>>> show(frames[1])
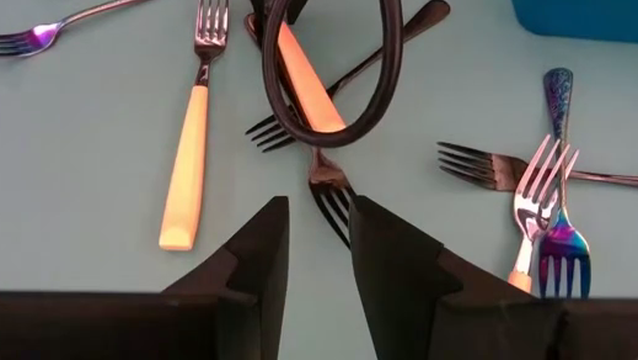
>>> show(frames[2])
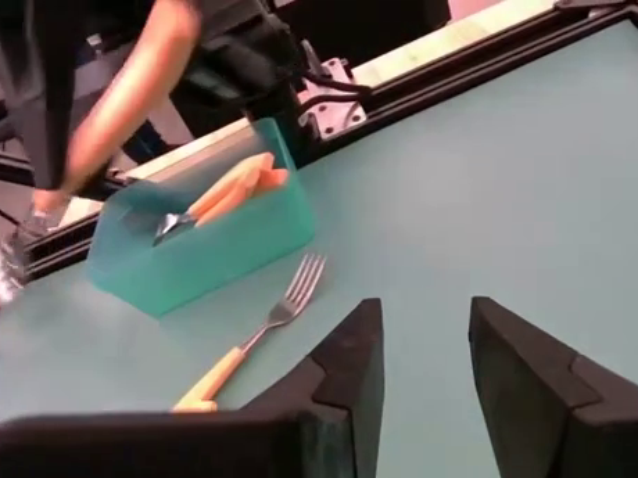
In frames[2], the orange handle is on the left.
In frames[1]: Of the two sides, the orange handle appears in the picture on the left.
